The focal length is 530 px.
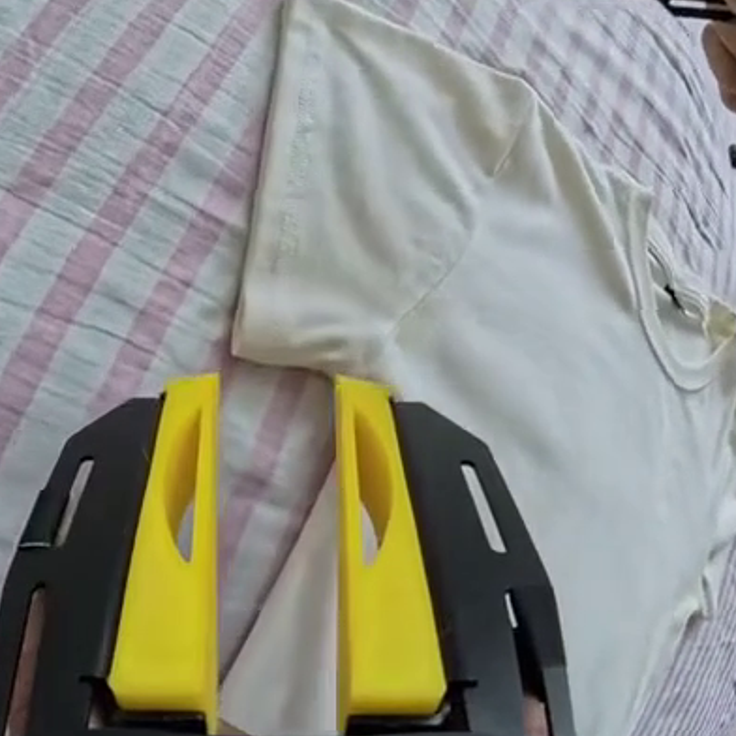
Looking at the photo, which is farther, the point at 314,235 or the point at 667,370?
the point at 667,370

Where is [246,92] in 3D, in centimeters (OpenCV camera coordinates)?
(-5.7, -14.1, 24.5)

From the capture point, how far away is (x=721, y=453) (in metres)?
0.58

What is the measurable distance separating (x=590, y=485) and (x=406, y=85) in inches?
12.63

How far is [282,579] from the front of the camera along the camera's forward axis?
9.92 inches

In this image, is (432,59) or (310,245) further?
(432,59)

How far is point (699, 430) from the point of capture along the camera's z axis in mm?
533

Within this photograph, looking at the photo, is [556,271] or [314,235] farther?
[556,271]

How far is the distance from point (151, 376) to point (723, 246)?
684 millimetres

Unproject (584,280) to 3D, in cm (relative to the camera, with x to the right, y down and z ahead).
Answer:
(17.1, -6.7, 40.2)

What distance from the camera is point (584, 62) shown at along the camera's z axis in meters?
0.43

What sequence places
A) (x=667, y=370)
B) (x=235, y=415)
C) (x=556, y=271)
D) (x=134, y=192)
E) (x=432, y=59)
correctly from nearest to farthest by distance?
(x=134, y=192)
(x=235, y=415)
(x=432, y=59)
(x=556, y=271)
(x=667, y=370)

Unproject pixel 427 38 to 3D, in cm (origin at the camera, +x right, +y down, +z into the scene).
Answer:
(4.6, -21.2, 31.0)

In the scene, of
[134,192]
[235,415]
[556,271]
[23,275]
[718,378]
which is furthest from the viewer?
[718,378]

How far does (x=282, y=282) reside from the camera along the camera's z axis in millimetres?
259

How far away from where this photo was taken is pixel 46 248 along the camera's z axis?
0.625ft

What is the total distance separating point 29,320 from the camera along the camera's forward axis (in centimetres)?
18.6

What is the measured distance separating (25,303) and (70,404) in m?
0.05

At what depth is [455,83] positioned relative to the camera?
31.9cm

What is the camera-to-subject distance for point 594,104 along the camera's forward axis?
1.432 feet

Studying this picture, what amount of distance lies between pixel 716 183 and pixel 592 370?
0.41 m

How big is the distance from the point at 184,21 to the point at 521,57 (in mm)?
272

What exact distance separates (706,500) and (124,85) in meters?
0.69
